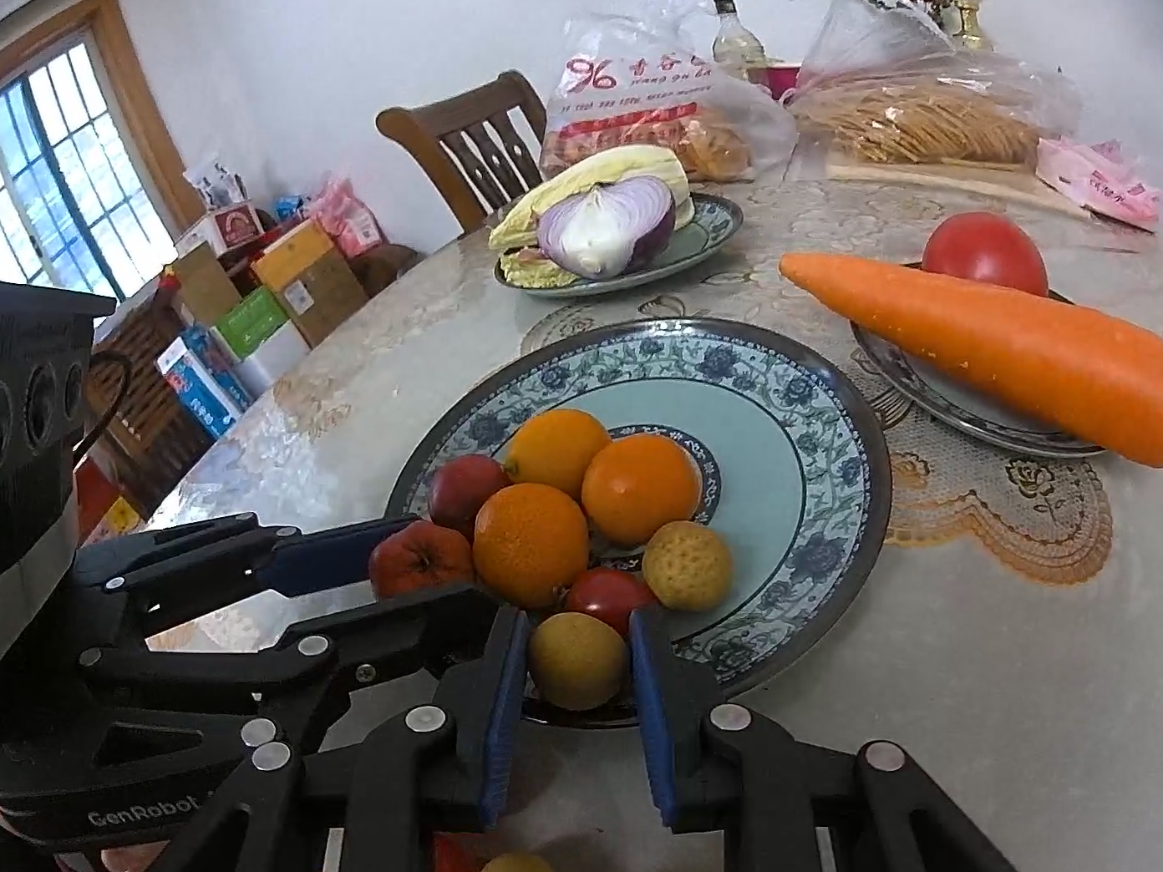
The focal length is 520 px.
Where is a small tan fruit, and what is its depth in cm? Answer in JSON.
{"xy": [685, 567], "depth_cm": 12.9}
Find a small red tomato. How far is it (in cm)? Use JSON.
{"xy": [982, 246], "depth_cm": 14.8}
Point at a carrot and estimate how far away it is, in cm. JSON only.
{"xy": [940, 326], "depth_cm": 14.0}
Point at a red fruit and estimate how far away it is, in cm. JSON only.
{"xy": [424, 555], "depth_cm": 13.9}
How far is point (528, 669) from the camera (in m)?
0.118
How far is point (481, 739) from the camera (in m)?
0.075
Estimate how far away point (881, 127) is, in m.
0.339
